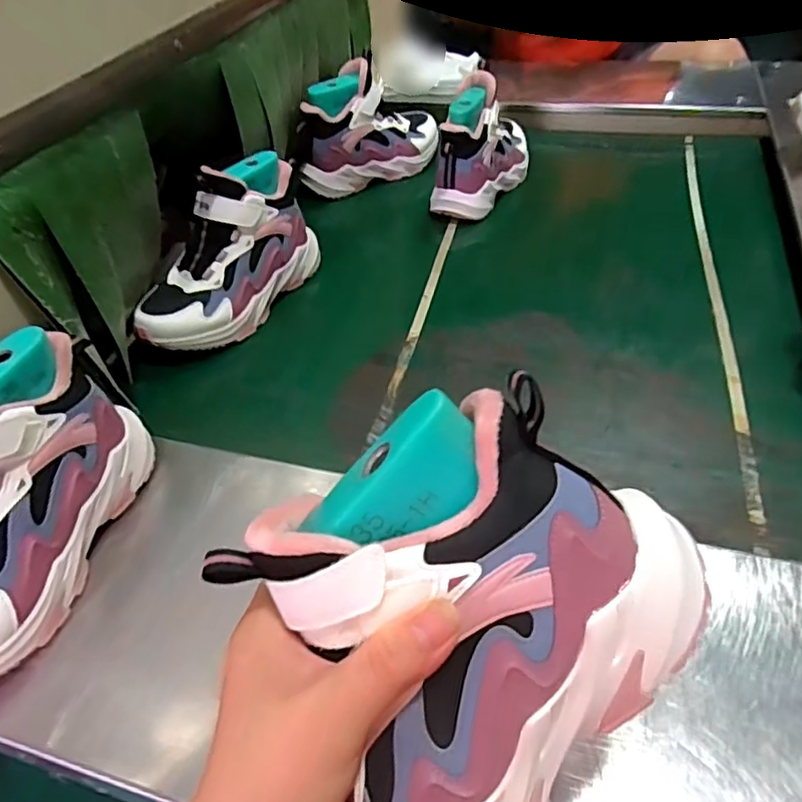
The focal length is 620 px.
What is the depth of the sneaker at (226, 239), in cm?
64.8
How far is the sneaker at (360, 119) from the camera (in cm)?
86.9
